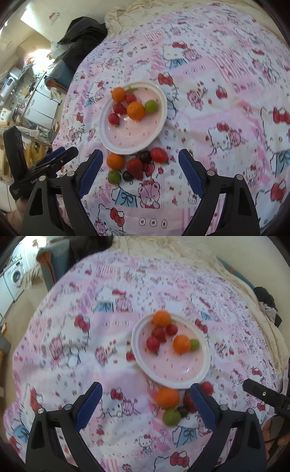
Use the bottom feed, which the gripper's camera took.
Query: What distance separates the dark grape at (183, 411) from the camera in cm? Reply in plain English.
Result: Close to 18.5 cm.
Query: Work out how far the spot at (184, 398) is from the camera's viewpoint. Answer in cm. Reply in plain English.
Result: The spot at (184, 398) sits about 20.1 cm away.
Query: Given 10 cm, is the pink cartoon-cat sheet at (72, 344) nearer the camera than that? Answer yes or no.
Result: no
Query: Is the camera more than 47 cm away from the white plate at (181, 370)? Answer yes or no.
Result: no
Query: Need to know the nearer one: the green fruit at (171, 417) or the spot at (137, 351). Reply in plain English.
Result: The green fruit at (171, 417) is closer.
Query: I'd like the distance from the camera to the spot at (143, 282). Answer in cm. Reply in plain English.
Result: 35.6 cm from the camera.
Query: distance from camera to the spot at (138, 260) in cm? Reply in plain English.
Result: 49.0 cm or so.
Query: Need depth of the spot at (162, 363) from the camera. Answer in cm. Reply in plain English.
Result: That's 24.4 cm.
